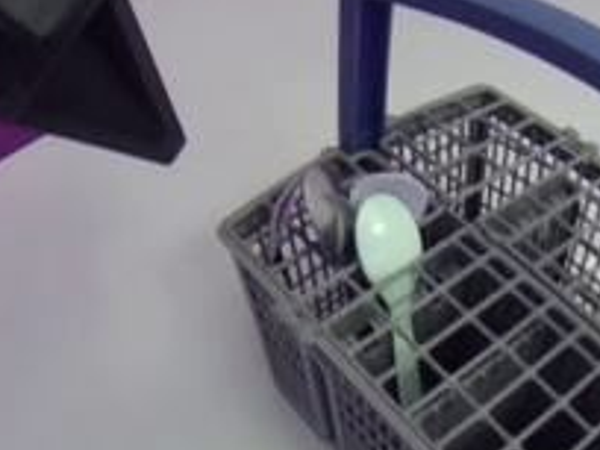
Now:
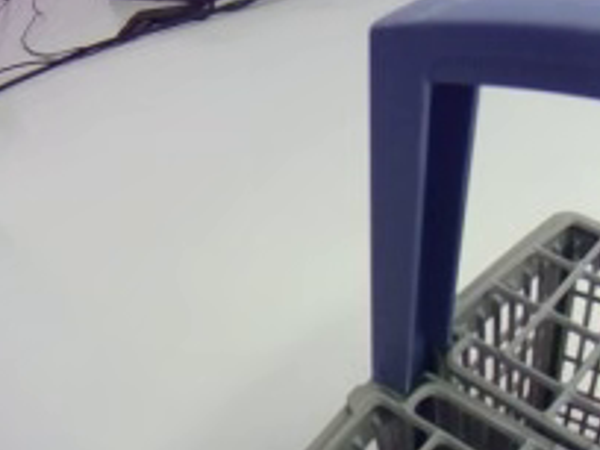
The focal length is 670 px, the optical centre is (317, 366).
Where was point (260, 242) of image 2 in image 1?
[310, 92]
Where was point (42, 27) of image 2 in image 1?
out of view
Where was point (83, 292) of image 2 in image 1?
hidden
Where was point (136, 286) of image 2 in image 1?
[212, 109]
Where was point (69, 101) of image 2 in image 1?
out of view
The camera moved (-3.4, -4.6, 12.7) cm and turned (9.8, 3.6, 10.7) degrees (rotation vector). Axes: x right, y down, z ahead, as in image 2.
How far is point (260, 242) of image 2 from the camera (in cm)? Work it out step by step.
Match in image 1: (310, 92)
Lens distortion: too large to triangulate
Depth by eye ≈ 39.0 cm
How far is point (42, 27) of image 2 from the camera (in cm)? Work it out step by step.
Match in image 1: out of view, so can't triangulate
Depth by eye ≈ 80.6 cm
